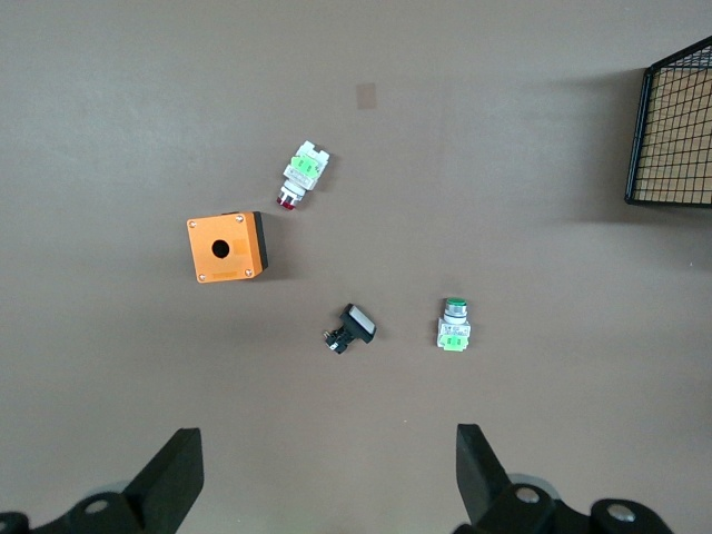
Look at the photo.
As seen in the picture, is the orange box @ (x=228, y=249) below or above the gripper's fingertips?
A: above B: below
A: above

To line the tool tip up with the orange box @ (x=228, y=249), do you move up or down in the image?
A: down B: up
B: up

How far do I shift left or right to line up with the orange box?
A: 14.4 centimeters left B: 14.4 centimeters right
A: 14.4 centimeters left

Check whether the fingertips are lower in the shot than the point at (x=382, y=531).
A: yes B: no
B: no

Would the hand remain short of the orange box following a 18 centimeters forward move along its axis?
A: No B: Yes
B: Yes

